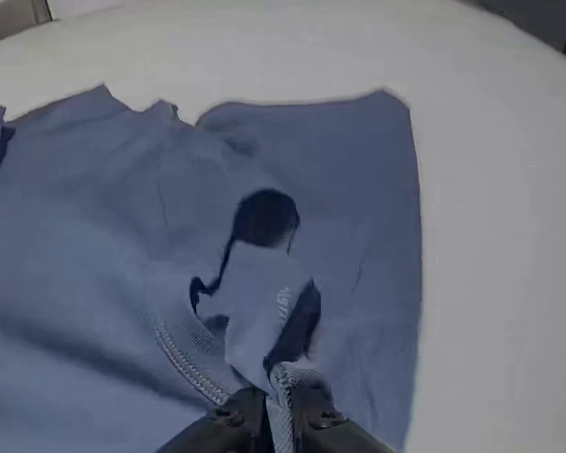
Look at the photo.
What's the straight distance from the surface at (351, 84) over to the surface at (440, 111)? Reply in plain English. distance from the surface at (351, 84) to the surface at (440, 111) is roughly 88mm
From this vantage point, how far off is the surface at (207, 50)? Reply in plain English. Relative to the camera, the surface at (207, 50) sits at a depth of 459mm.
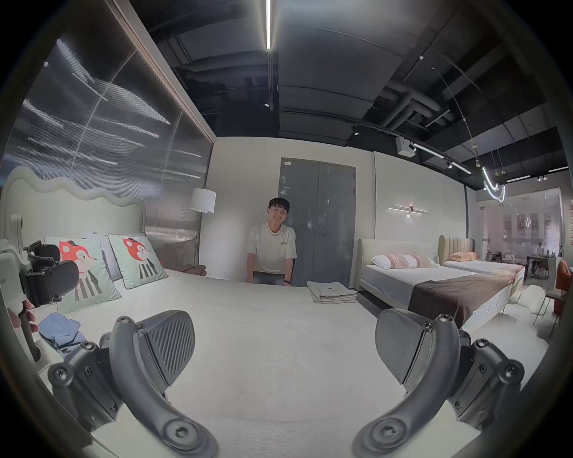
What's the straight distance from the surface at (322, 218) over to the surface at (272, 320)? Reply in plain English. distance from the surface at (322, 218) to the surface at (272, 320) is roughly 2388mm
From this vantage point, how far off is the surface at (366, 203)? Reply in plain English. Relative to the camera, the surface at (366, 203) sits at a depth of 2975mm.
